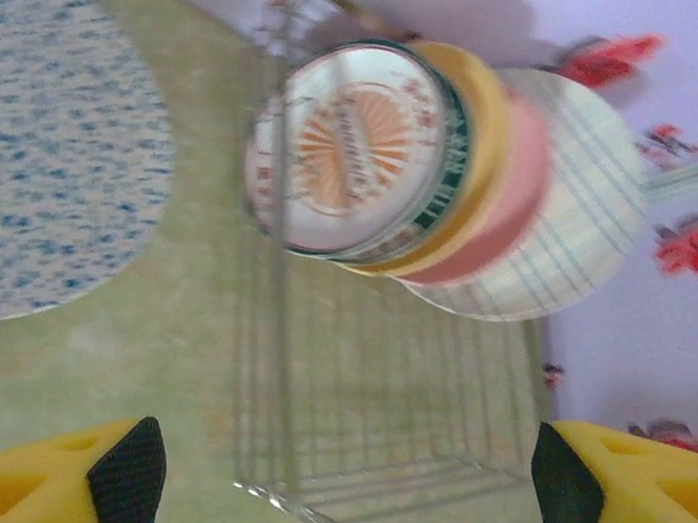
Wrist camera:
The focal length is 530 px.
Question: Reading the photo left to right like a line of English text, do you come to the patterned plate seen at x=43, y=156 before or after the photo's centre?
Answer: before

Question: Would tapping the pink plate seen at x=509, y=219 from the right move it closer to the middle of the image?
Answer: yes

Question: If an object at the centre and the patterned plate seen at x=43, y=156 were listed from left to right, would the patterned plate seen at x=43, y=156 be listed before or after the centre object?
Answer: before

